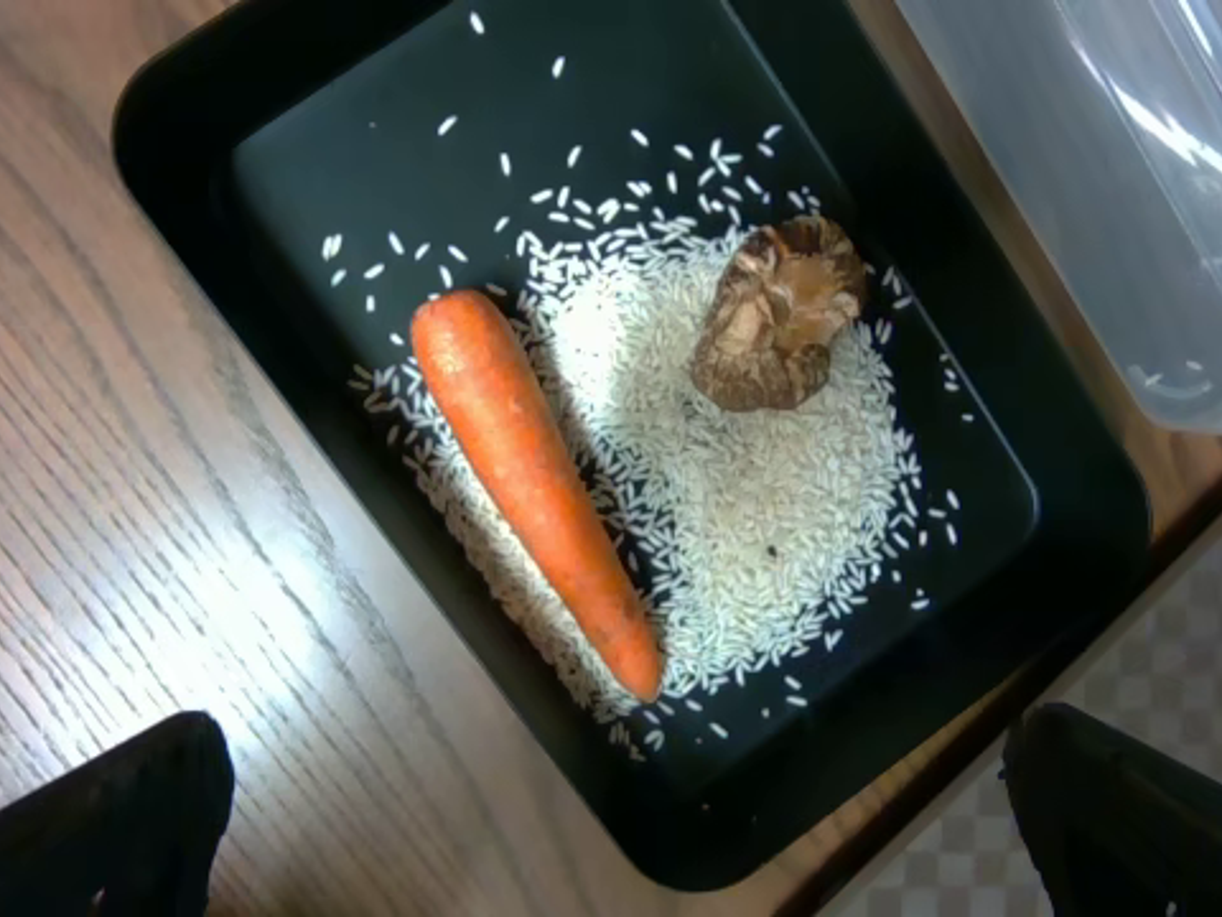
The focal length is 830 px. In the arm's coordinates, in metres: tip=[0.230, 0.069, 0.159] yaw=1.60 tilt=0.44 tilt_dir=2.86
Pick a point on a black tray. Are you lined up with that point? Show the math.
Black tray: at (273, 131)
Spot straight below the gripper: (547, 554)
Error right in the image ≈ -0.081 m
Error up in the image ≈ 0.124 m
Image right, in the arm's axes = (cos(yaw), sin(yaw)) = (cos(1.60), sin(1.60)) = (-0.029, 1.000)
Image up, in the arm's axes = (-sin(yaw), cos(yaw)) = (-1.000, -0.029)
Move = error right · image right + error up · image up = -0.081 · (-0.029, 1.000) + 0.124 · (-1.000, -0.029) = (-0.122, -0.085) m
New position = tip + move = (0.230, 0.069) + (-0.122, -0.085) = (0.108, -0.016) m
Distance to move = √((-0.122)² + (-0.085)²) = 0.149 m
Lined up (within 0.02 m)? 0.149 ≥ 0.02, so no
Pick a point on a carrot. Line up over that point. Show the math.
Carrot: at (472, 357)
Spot straight below the gripper: (547, 554)
Error right in the image ≈ -0.021 m
Error up in the image ≈ 0.056 m
Image right, in the arm's axes = (cos(yaw), sin(yaw)) = (cos(1.60), sin(1.60)) = (-0.029, 1.000)
Image up, in the arm's axes = (-sin(yaw), cos(yaw)) = (-1.000, -0.029)
Move = error right · image right + error up · image up = -0.021 · (-0.029, 1.000) + 0.056 · (-1.000, -0.029) = (-0.055, -0.023) m
New position = tip + move = (0.230, 0.069) + (-0.055, -0.023) = (0.175, 0.046) m
Distance to move = √((-0.055)² + (-0.023)²) = 0.060 m
Lined up before the move (within 0.02 m)? 0.060 ≥ 0.02, so no
